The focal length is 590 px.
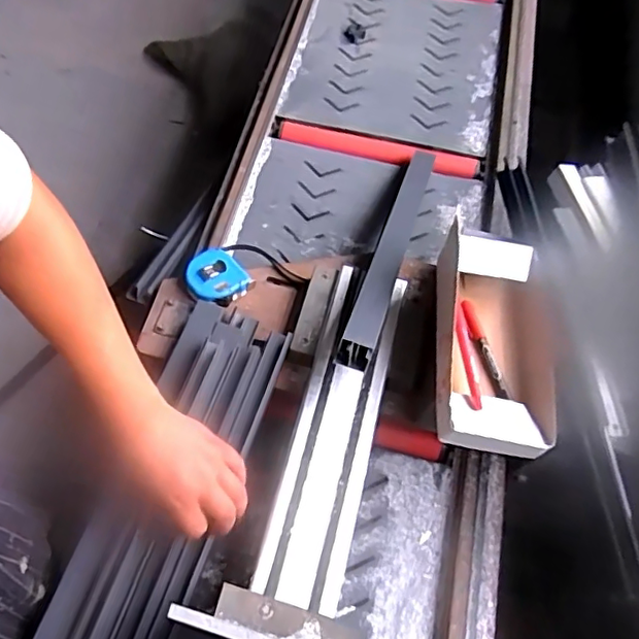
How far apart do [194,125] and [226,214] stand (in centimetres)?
117.8

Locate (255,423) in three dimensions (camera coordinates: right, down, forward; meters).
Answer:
(-0.076, 0.119, 0.666)

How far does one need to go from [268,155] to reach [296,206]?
0.368 feet

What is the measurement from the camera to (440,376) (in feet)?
1.885

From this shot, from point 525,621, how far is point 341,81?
90.2 cm

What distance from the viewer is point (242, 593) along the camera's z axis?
48.9 cm

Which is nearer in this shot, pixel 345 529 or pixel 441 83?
pixel 345 529

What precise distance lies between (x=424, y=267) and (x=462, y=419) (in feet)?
0.865

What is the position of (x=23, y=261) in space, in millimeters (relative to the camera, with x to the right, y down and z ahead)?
(-216, -43, 405)

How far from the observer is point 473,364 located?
1.978 feet

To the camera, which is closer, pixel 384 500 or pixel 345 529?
pixel 345 529

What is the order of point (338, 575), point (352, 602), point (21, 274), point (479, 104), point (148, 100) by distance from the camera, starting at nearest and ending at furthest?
point (21, 274), point (338, 575), point (352, 602), point (479, 104), point (148, 100)

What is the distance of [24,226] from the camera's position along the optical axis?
0.392 meters

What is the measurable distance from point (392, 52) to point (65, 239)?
82.9 cm

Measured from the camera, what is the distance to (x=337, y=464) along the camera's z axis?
23.07 inches

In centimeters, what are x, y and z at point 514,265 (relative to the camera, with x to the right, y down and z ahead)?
(19.6, -5.5, 63.9)

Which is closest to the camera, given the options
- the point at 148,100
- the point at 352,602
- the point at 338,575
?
the point at 338,575

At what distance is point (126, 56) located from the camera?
203.0 cm

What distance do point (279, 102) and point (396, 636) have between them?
0.765 m

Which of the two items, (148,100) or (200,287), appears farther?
(148,100)

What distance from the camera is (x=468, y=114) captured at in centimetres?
99.1

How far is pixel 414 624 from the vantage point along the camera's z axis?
0.601 meters

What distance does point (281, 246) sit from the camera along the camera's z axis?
32.12 inches
